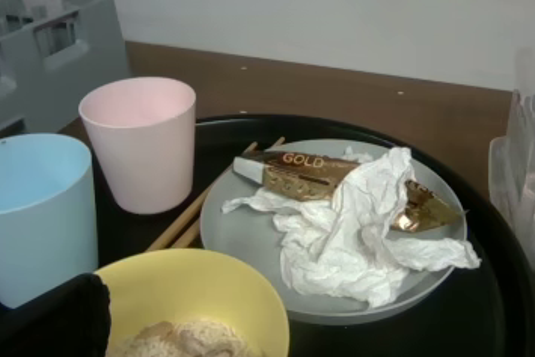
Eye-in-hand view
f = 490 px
which direction should the gripper slide sideways so it gets farther from the yellow bowl seen at <178, 286>?

right

Which side is the round black tray seen at <461, 341> on compared to the yellow bowl seen at <178, 286> in the image, right or left?

right

If the robot picked up the round black tray seen at <461, 341>, which horizontal direction would it need to carry it to reach the white plate seen at <241, 235>?

left

